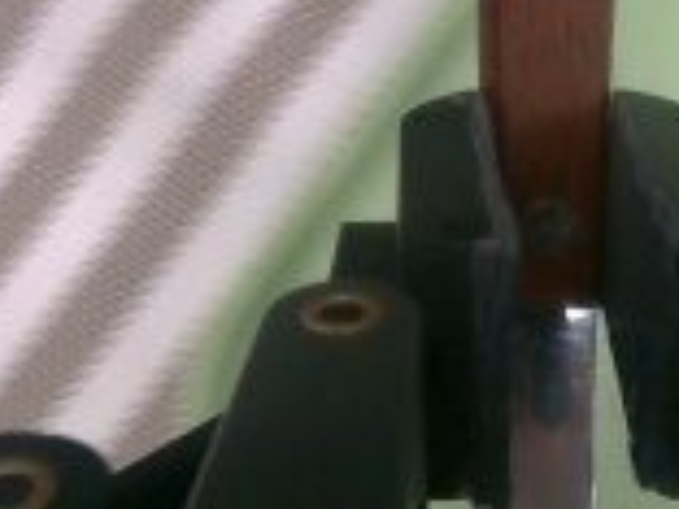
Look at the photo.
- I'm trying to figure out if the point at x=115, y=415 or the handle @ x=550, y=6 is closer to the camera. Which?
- the handle @ x=550, y=6
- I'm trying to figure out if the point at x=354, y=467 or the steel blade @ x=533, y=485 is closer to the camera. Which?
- the point at x=354, y=467
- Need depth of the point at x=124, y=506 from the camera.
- 70 millimetres
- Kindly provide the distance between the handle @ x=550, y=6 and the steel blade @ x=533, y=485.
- 51 millimetres
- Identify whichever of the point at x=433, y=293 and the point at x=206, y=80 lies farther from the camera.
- the point at x=206, y=80
